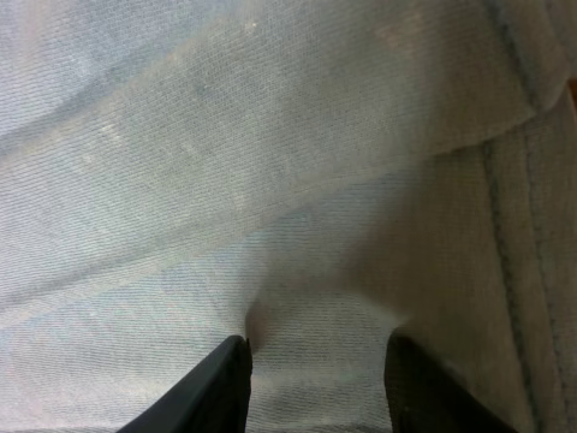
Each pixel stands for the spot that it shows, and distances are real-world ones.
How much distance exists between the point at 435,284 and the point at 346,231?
0.90 inches

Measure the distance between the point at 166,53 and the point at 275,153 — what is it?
3.2 cm

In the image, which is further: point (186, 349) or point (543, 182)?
point (186, 349)

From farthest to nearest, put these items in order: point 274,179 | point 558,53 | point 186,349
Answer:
point 186,349
point 274,179
point 558,53

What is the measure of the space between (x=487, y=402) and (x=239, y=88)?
93 millimetres

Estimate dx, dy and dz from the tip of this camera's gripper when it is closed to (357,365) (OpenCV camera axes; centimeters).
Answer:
(1.0, 0.3, 0.2)

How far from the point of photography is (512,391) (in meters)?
0.088

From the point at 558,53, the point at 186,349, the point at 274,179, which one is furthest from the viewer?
the point at 186,349

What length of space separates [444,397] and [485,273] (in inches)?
1.22

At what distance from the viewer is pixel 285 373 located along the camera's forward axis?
0.337ft

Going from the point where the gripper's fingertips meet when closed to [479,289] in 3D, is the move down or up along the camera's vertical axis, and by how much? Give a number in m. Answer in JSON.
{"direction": "up", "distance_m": 0.019}

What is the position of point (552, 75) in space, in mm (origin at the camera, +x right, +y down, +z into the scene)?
(47, -25, 66)

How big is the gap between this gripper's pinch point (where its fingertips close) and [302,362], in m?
0.007

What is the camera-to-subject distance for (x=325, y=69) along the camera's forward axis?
0.076m

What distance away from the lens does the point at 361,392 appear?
0.100m

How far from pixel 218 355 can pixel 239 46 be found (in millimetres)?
63

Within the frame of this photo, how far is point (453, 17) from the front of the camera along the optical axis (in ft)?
0.222

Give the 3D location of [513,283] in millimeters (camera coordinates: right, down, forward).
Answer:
(48, 14, 80)

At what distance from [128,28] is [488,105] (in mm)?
76

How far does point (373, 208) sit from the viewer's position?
84 millimetres

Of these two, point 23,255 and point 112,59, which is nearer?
point 112,59

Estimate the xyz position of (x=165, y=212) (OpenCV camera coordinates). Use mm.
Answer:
(-29, -1, 96)

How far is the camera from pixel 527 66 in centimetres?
6.7

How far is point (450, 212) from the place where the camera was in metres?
0.079

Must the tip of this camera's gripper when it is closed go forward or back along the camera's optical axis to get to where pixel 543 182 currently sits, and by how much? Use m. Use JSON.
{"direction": "back", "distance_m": 0.022}

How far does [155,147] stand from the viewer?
0.092m
